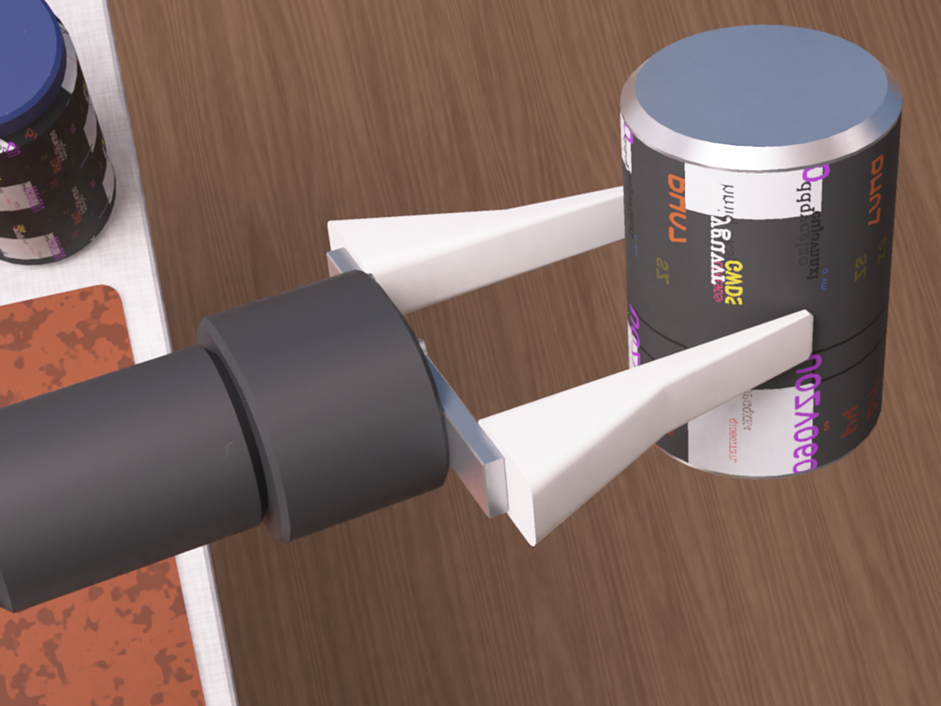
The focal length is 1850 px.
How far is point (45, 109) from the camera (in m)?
0.744
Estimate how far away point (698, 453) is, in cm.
52.3
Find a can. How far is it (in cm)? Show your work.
Position in the image: (764, 232)
Edges: (761, 25), (761, 479)
Apparent span = 479 − 25 = 454 px
Real span ≈ 12.7 cm
Distance = focal length × real span / apparent span = 1850 × 12.7 / 454 = 51.8 cm
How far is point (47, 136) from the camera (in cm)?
75.4
